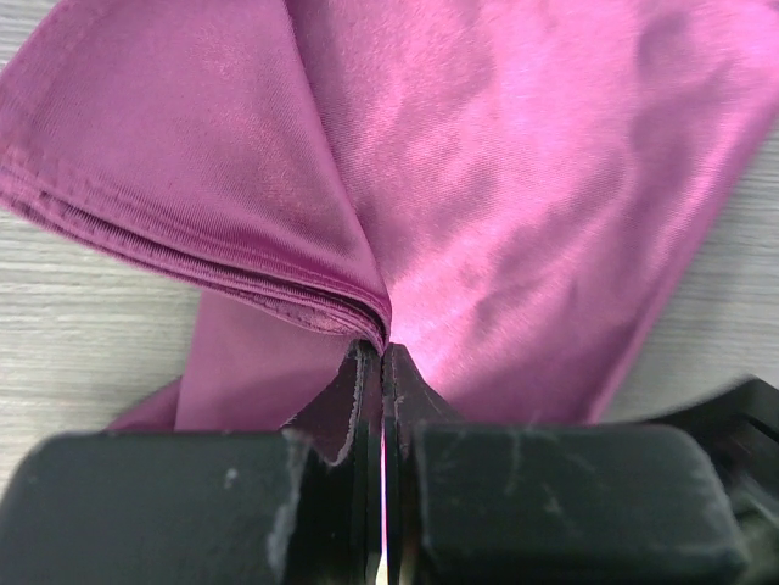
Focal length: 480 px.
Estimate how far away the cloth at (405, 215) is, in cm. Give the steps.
Actual size ≈ 21.8 cm
Opposite edges: (22, 215), (715, 215)
Size in the image = 715 - 22 = 693 px
Distance = focal length × actual size / size in the image = 480 × 21.8 / 693 = 15.1 cm
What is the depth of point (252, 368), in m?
0.17
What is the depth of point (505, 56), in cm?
14.1
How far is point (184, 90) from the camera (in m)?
0.13
